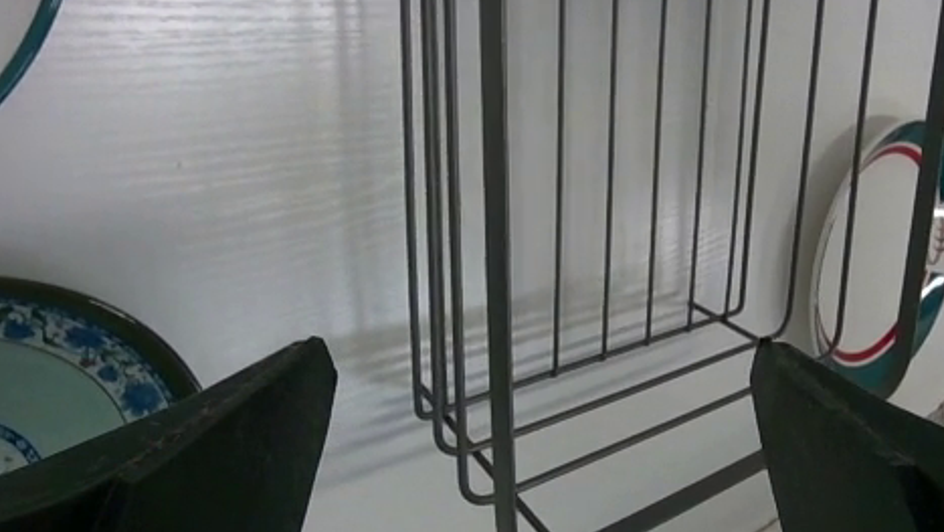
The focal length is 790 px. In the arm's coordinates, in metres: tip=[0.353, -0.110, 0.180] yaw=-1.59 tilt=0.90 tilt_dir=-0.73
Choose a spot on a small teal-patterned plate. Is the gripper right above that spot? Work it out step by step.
Small teal-patterned plate: pixel (33, 369)
Where the gripper would land: (243, 226)
Gap right in the picture ≈ -0.068 m
Gap up in the picture ≈ -0.036 m
Picture right, in the arm's axes = (cos(yaw), sin(yaw)) = (cos(-1.59), sin(-1.59)) = (-0.019, -1.000)
Picture up, in the arm's axes = (-sin(yaw), cos(yaw)) = (1.000, -0.019)
Move = gap right · picture right + gap up · picture up = -0.068 · (-0.019, -1.000) + (-0.036) · (1.000, -0.019) = (-0.035, 0.069) m
Goal = tip + move = (0.353, -0.110) + (-0.035, 0.069) = (0.318, -0.041) m
Length of the move = √((-0.035)² + 0.069²) = 0.077 m
Lined up (within 0.02 m)? 0.077 ≥ 0.02, so no
